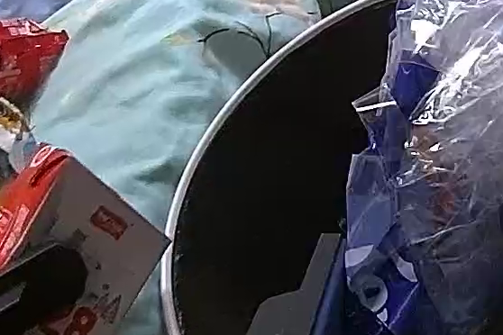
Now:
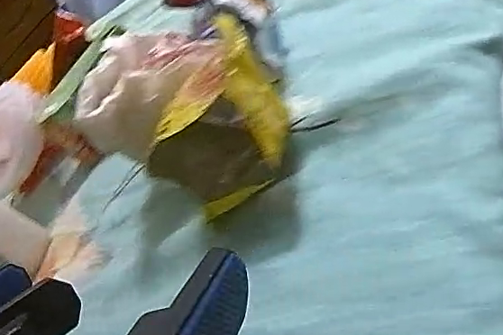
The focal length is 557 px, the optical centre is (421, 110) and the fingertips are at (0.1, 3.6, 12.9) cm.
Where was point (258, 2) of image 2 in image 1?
[13, 123]
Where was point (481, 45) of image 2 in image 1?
[150, 174]
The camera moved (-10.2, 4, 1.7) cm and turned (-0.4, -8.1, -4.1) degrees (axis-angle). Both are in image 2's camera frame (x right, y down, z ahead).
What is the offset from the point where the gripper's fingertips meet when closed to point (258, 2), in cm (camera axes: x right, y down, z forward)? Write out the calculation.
In image 1: (13, 123)
Lens distortion: too large to triangulate
Estimated depth ≈ 23.9 cm
Right of the camera ≈ -7.3 cm
Down from the camera ≈ -4.8 cm
From the fingertips = (right, down, depth) − fingertips = (-7.3, -4.8, 23.9) − (0.1, 3.6, 12.9) = (-7.4, -8.4, 11.0) cm
Between the fingers? no
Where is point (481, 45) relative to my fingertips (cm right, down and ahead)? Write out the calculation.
In image 1: (150, 174)
Lens distortion: too large to triangulate
Estimated depth ≈ 20.1 cm
Right of the camera = (x − centre x) × depth ÷ focal length = (481 − 421) × 20.1 ÷ 557 = 2.2 cm
Down from the camera = (y − centre y) × depth ÷ focal length = (45 − 110) × 20.1 ÷ 557 = -2.3 cm
From the fingertips = (right, down, depth) − fingertips = (2.2, -2.3, 20.1) − (0.1, 3.6, 12.9) = (2.1, -5.9, 7.2) cm
Between the fingers? no
